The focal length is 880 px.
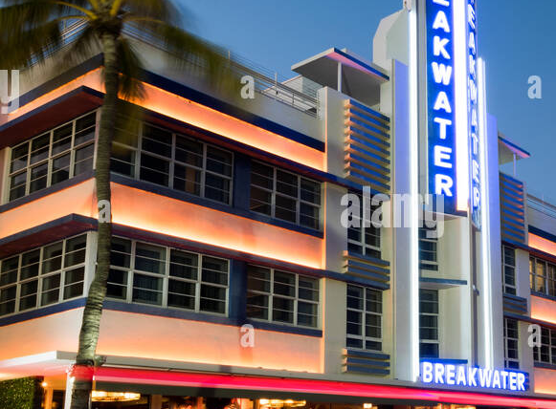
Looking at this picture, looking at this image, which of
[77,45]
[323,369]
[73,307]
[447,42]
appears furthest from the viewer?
[447,42]

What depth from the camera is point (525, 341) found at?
1555 inches

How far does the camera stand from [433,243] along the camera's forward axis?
118ft

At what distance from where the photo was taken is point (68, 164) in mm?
26055

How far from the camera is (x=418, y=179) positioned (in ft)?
113

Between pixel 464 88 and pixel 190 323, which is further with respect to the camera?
pixel 464 88

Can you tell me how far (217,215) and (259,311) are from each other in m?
3.42

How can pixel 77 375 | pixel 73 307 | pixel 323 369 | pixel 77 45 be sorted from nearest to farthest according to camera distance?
1. pixel 77 375
2. pixel 77 45
3. pixel 73 307
4. pixel 323 369

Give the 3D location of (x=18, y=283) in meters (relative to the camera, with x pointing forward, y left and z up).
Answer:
(26.87, 7.55, -2.36)

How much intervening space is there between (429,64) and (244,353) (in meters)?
15.0

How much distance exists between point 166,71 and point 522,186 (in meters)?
20.5

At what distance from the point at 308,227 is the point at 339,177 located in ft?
8.06

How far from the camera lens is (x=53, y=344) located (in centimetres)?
2442

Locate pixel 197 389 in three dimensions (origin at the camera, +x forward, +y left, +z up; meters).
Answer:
(24.09, 2.17, -5.06)

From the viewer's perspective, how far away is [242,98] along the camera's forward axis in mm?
28891

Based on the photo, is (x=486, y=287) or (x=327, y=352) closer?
(x=327, y=352)

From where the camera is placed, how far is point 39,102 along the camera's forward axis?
27287mm

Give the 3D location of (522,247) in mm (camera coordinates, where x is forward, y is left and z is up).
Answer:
(39931, -11402, -2012)

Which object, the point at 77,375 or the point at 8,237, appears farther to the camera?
the point at 8,237

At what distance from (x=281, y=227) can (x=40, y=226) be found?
7.88m

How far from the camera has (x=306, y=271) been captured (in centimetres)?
2970

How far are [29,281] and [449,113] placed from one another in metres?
17.9

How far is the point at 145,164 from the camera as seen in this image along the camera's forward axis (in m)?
26.5
